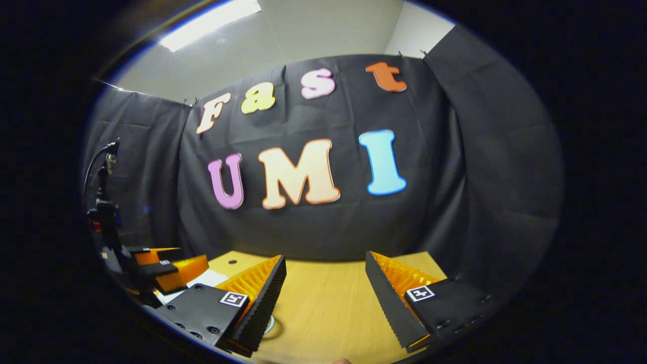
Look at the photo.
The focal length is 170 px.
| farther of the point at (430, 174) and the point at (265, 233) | The point at (265, 233). |
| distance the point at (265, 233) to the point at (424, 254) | 76.0 cm. |
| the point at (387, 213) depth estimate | 59.1 cm. |
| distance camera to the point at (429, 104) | 50.0 cm. |
